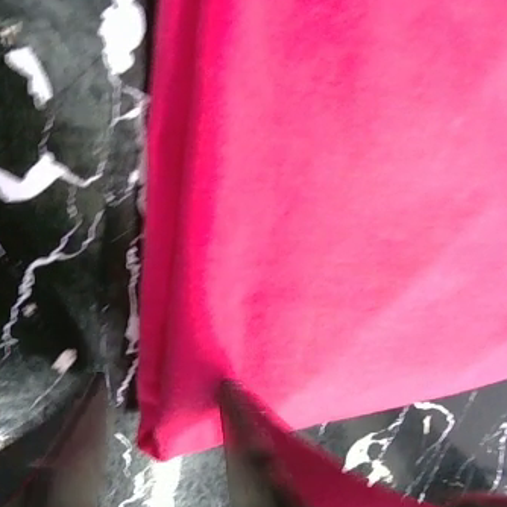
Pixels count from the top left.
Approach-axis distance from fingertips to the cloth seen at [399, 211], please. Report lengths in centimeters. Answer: 3.6 centimeters
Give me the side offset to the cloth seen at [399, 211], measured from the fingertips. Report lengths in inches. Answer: right: 2.4 inches
